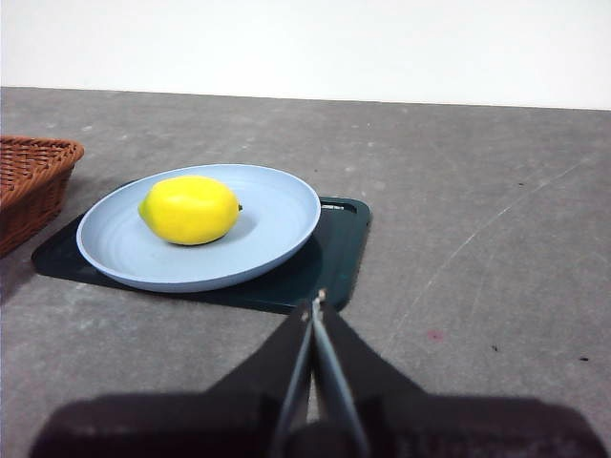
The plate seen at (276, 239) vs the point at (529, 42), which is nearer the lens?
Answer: plate seen at (276, 239)
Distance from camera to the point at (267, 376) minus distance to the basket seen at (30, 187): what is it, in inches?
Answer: -10.5
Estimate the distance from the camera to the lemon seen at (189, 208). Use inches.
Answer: 13.2
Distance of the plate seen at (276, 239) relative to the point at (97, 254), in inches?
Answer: 5.5
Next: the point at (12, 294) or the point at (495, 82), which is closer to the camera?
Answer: point at (12, 294)
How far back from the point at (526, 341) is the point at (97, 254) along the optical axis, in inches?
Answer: 2.2
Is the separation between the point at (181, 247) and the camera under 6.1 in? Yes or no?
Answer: No.
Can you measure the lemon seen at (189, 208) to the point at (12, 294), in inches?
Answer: 5.8
